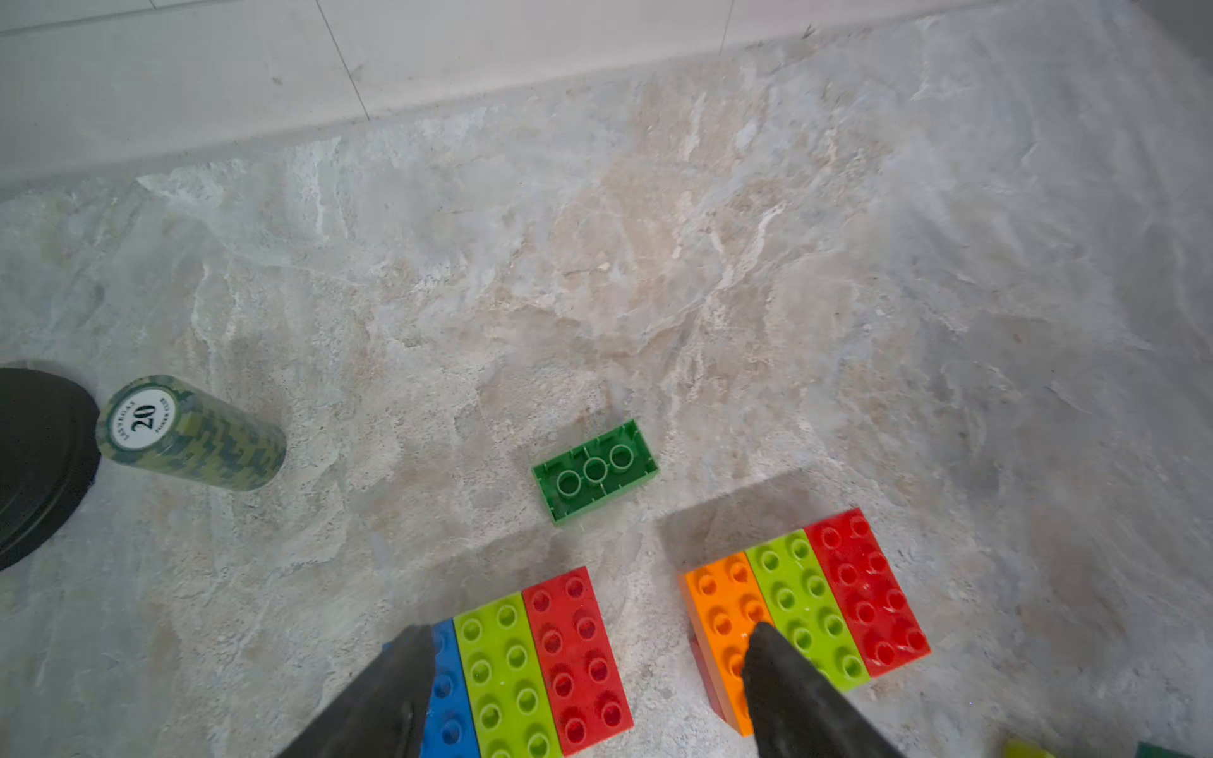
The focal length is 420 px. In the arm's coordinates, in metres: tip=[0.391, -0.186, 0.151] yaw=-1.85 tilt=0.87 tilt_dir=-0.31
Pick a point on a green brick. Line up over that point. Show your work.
Green brick: pixel (512, 712)
Spot straight below the gripper: (583, 612)
Error right in the image: about -0.029 m
Error up in the image: about -0.034 m
Image right, in the arm's axes = (cos(yaw), sin(yaw)) = (cos(-1.85), sin(-1.85)) = (-0.276, -0.961)
Image up, in the arm's axes = (-sin(yaw), cos(yaw)) = (0.961, -0.276)
Move = error right * image right + error up * image up = -0.029 * (-0.276, -0.961) + (-0.034) * (0.961, -0.276) = (-0.025, 0.037) m
New position = tip + move = (0.391, -0.186) + (-0.025, 0.037) = (0.366, -0.149) m
Distance to move = sqrt((-0.025)^2 + 0.037^2) = 0.045 m
Lined up to begin with (within 0.02 m)? 0.045 >= 0.02, so no
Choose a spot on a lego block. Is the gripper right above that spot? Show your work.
Lego block: pixel (587, 698)
Spot straight below the gripper: (583, 612)
Error right in the image: about 0.003 m
Error up in the image: about -0.030 m
Image right, in the arm's axes = (cos(yaw), sin(yaw)) = (cos(-1.85), sin(-1.85)) = (-0.276, -0.961)
Image up, in the arm's axes = (-sin(yaw), cos(yaw)) = (0.961, -0.276)
Move = error right * image right + error up * image up = 0.003 * (-0.276, -0.961) + (-0.030) * (0.961, -0.276) = (-0.030, 0.005) m
New position = tip + move = (0.391, -0.186) + (-0.030, 0.005) = (0.361, -0.181) m
Distance to move = sqrt((-0.030)^2 + 0.005^2) = 0.030 m
Lined up (within 0.02 m)? 0.030 >= 0.02, so no
